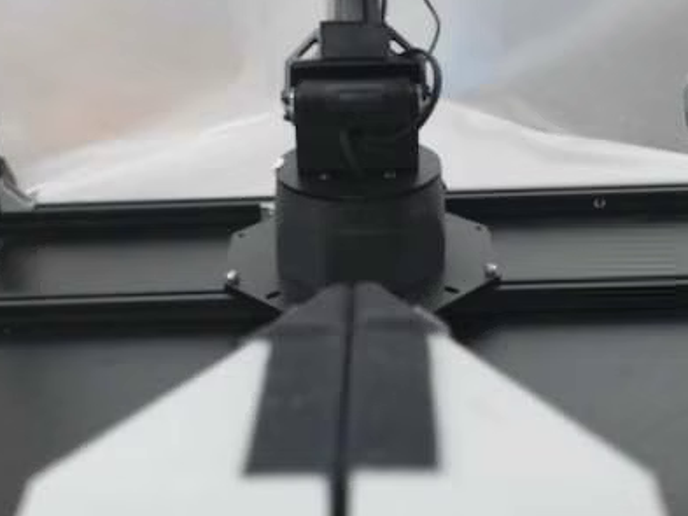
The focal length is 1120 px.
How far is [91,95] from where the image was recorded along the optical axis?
0.964 m

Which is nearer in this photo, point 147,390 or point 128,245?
point 147,390

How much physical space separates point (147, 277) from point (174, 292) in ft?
0.203

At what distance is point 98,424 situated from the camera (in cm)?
69.6

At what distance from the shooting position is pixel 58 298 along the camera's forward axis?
0.828 metres

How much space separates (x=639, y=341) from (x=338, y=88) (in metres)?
0.271

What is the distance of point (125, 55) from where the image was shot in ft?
3.116

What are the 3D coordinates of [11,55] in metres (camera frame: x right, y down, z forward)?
(-0.277, -0.169, 0.938)

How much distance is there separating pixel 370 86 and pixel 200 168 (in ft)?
1.076

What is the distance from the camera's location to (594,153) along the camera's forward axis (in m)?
1.023

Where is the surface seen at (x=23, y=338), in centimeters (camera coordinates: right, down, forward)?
(-23.1, 5.8, 80.1)

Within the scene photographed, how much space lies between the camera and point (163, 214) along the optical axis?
3.195ft

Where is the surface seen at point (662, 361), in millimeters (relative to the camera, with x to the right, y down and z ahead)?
(214, 69, 747)

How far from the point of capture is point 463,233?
87.8 centimetres

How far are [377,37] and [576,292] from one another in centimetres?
24.3

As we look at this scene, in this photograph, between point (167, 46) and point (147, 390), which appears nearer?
point (147, 390)

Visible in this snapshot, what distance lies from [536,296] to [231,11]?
0.353 m

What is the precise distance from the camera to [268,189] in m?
1.003

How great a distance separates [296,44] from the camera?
3.134 feet

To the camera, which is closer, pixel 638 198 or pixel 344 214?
pixel 344 214
